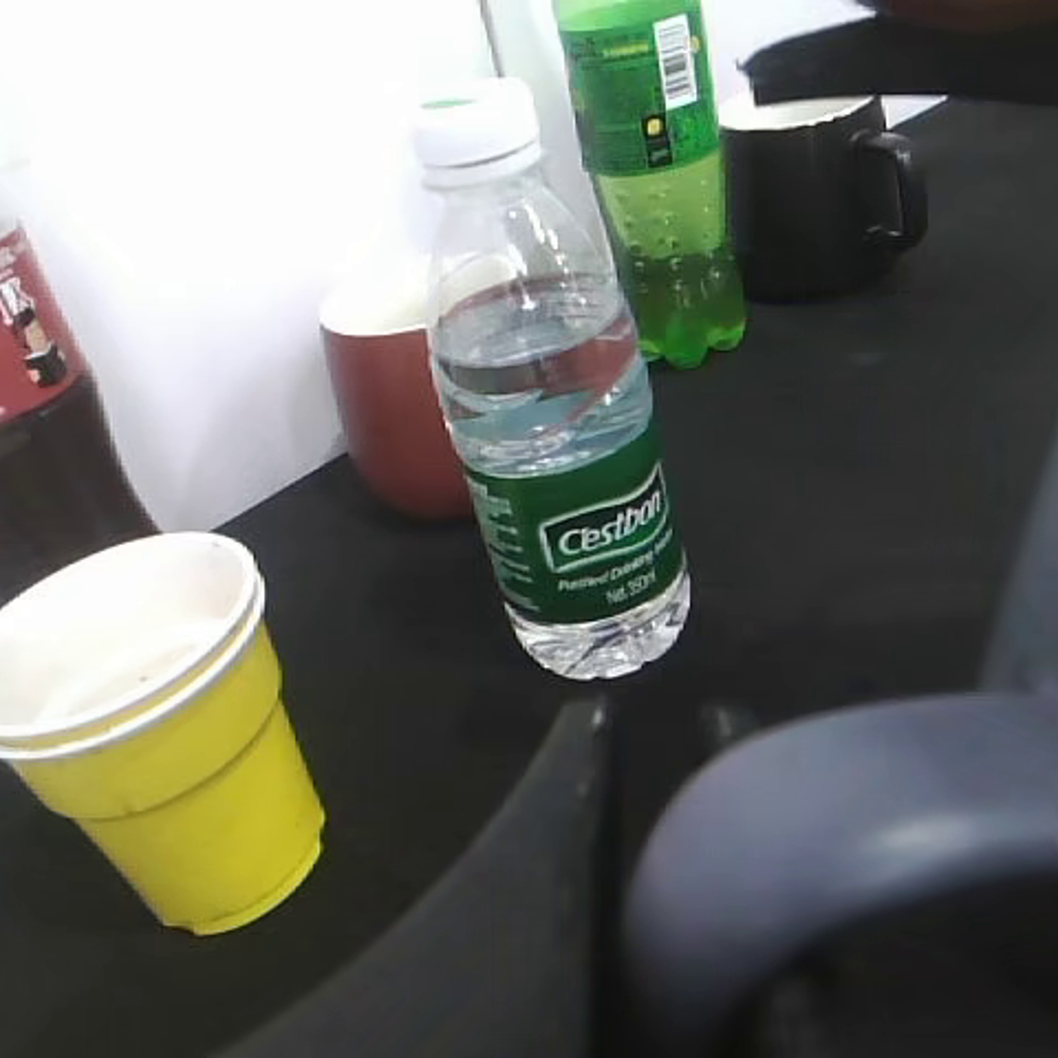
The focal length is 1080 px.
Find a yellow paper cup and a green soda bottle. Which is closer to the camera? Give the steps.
Yellow paper cup: pixel (135, 730), depth ≈ 22.6 cm
Green soda bottle: pixel (653, 179), depth ≈ 43.1 cm
Depths: 22.6 < 43.1
Closer: yellow paper cup
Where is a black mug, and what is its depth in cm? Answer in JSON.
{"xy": [818, 186], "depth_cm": 47.2}
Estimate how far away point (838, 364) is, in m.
0.444
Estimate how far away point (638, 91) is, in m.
0.414
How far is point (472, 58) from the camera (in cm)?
47.1
